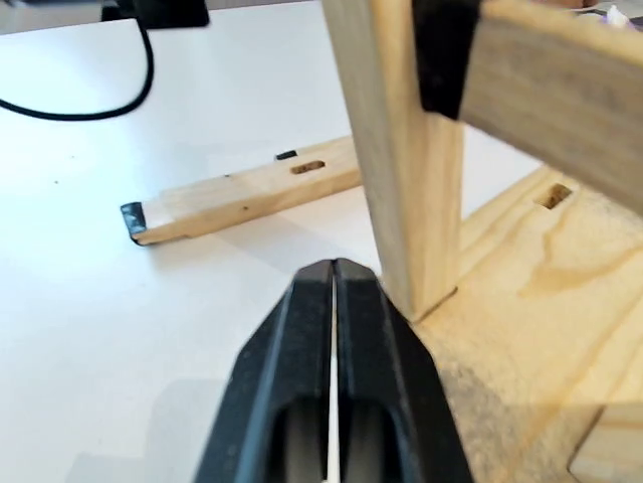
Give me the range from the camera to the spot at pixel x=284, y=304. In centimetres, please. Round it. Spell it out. Seven centimetres.
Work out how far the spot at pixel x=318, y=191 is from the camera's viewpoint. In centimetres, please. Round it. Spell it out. Twenty-five centimetres.
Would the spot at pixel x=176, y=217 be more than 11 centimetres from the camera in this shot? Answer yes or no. Yes.
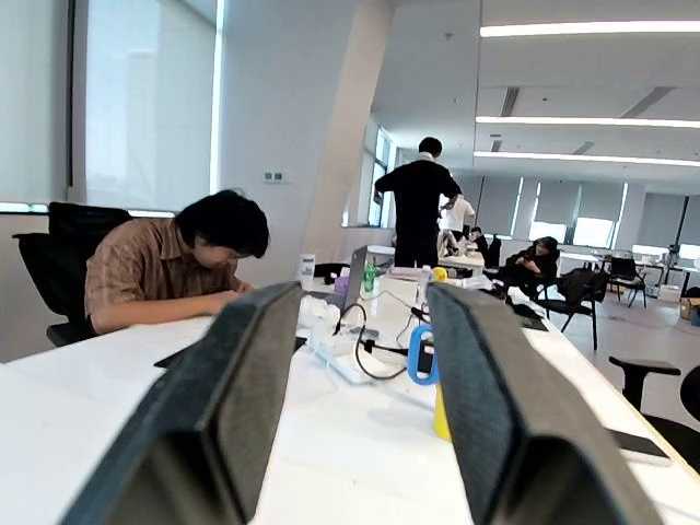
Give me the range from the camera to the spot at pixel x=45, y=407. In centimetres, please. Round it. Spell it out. Fifty-one centimetres.
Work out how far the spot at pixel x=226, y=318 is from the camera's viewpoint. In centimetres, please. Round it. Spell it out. Seven centimetres.
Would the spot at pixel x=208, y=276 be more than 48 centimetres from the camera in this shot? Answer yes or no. Yes.
